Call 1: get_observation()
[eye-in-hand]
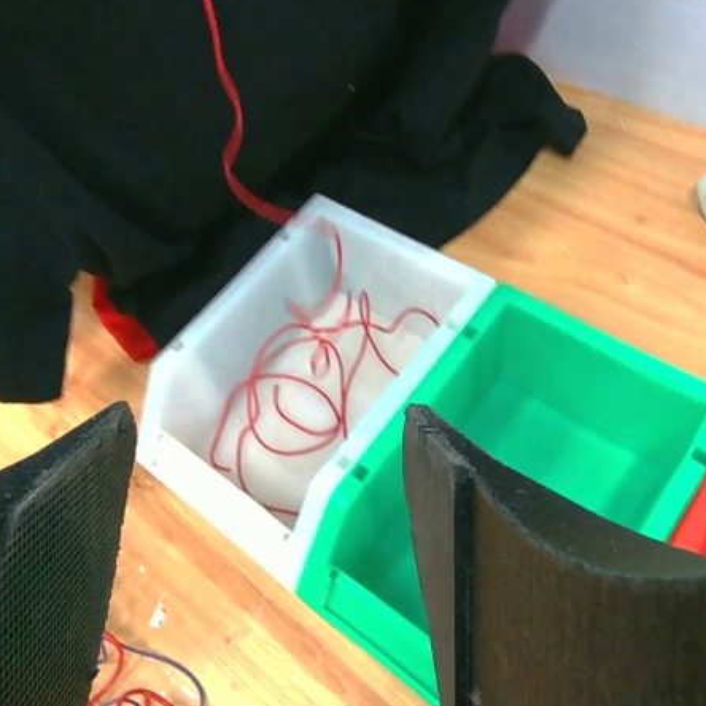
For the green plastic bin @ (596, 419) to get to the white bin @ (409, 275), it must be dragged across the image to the left.
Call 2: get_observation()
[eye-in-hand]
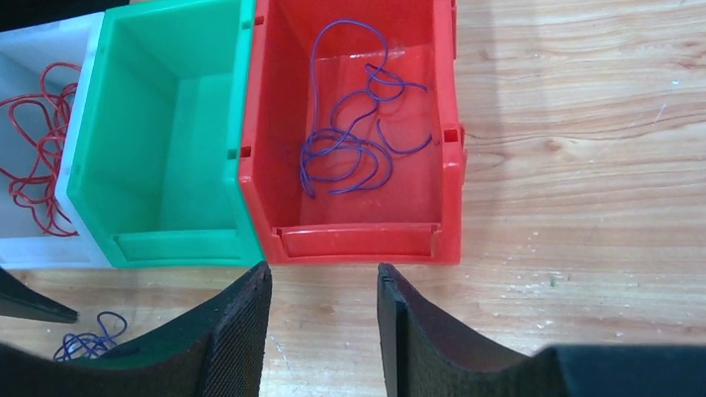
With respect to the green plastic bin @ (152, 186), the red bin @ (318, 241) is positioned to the right in the frame.
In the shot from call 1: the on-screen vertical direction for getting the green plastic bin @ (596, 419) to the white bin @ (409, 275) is up
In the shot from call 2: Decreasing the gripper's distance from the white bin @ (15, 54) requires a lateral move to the left.
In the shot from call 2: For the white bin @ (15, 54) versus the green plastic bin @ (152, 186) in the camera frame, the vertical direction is up.
